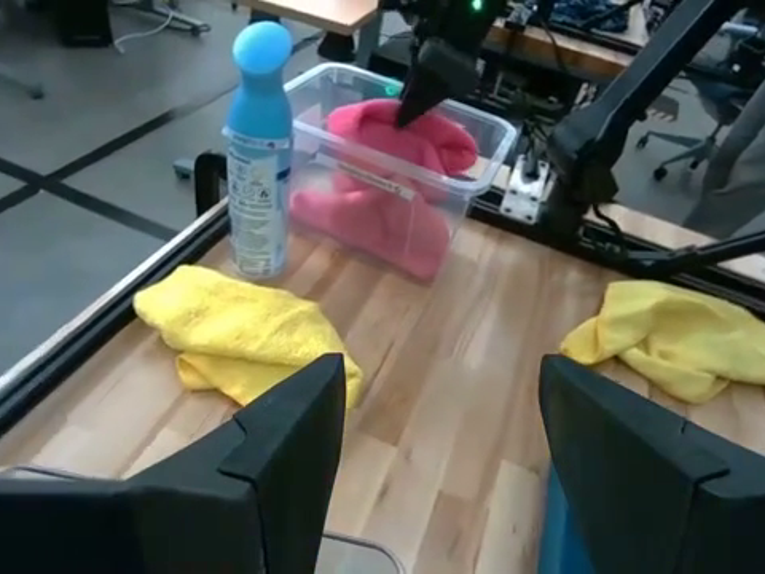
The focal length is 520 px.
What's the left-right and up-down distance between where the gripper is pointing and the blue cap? Left 12.4 cm; up 9.8 cm.
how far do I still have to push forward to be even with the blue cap 35.6 cm.
